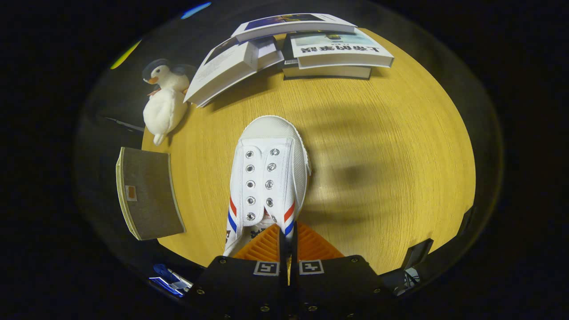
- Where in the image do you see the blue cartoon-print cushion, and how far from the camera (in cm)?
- not in the image
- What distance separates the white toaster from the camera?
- can't see any white toaster
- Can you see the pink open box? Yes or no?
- no
